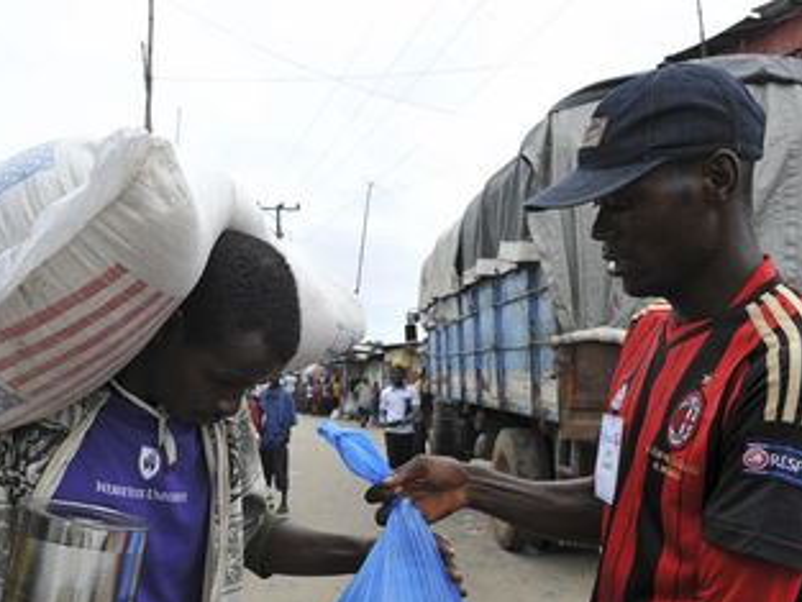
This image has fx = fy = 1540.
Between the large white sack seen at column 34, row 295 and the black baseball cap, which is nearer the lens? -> large white sack
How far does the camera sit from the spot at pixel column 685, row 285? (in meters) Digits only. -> 2.02
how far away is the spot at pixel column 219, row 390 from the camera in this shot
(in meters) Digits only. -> 1.87
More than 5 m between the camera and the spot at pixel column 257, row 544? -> No.
